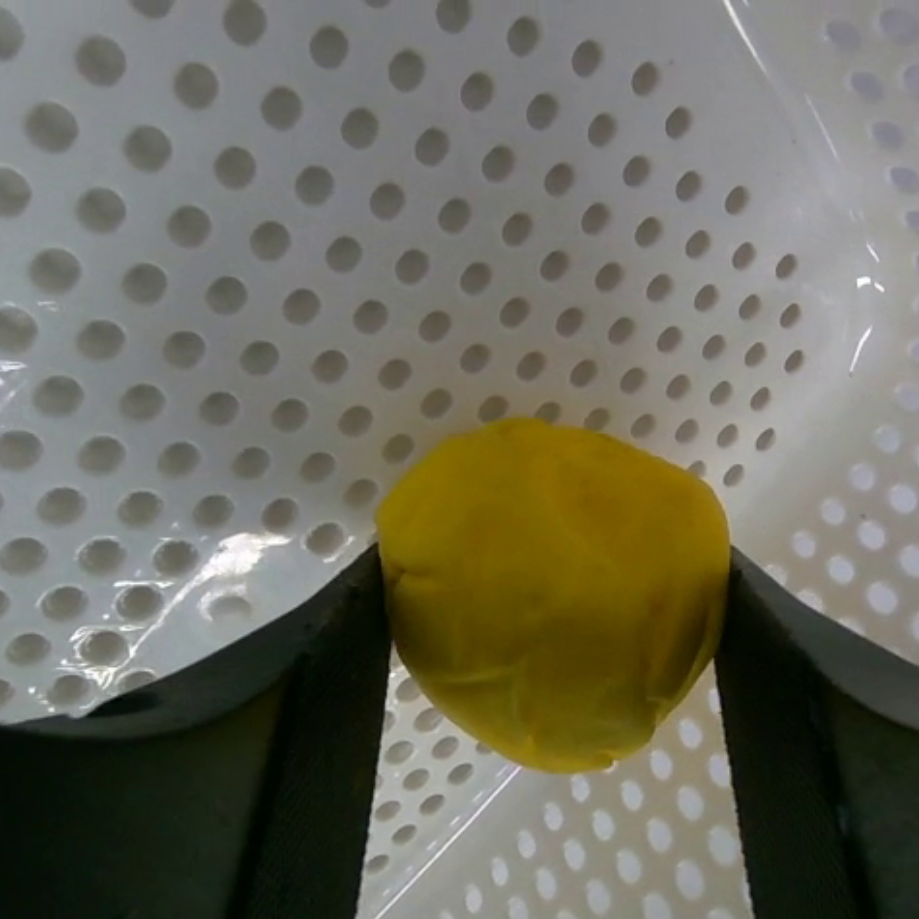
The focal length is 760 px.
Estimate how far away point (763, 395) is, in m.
0.180
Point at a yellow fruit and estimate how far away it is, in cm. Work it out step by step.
Position in the image: (556, 560)
Edge pixels: (404, 478), (691, 683)
Apparent span = sqrt((691 - 404)^2 + (683 - 478)^2) = 353 px
Real span: about 5.9 cm
Distance = focal length * real span / apparent span = 760 * 5.9 / 353 = 12.7 cm
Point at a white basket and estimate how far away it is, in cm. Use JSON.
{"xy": [836, 252], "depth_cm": 16.7}
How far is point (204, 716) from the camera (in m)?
0.069
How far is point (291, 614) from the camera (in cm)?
10.7
